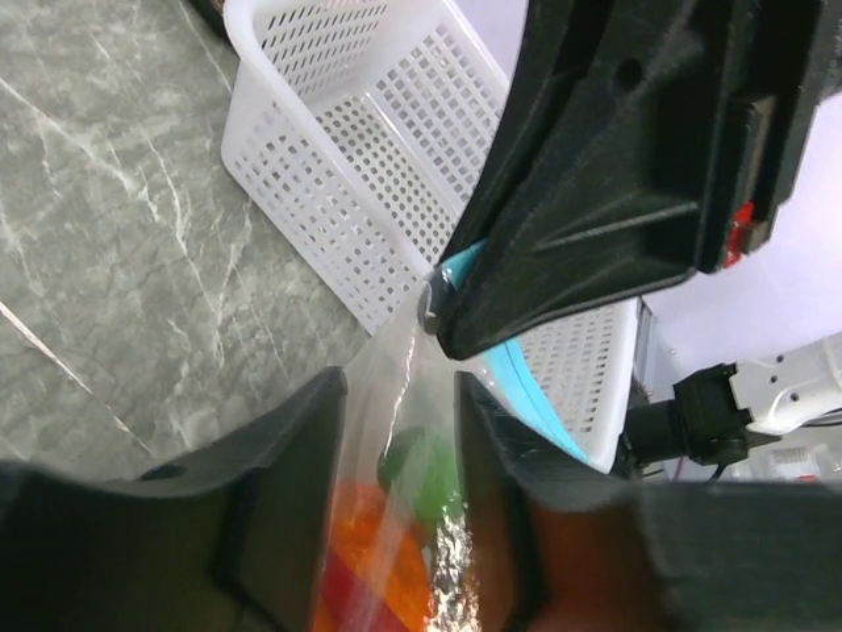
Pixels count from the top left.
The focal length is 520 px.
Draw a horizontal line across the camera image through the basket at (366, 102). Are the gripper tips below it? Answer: yes
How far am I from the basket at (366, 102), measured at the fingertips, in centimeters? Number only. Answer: 37
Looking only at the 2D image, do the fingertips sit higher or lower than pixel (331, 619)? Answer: higher
